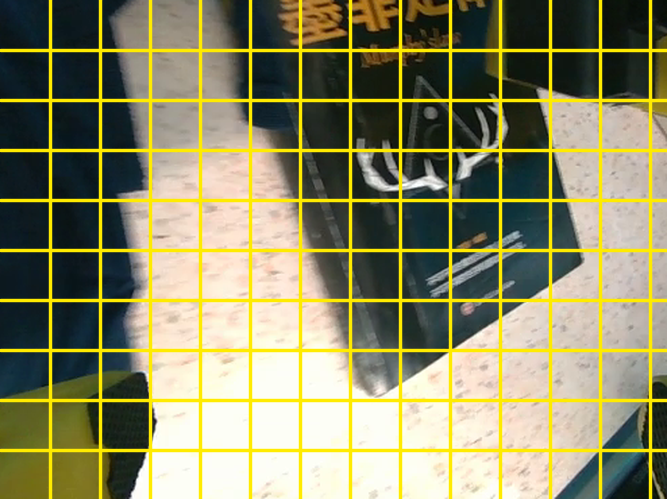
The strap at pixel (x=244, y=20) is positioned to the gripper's left.
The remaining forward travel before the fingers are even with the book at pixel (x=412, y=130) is 0.159 m.
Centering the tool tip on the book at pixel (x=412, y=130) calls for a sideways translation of 0.008 m to the right.
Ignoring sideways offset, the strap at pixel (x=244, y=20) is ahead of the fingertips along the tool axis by 0.145 m.
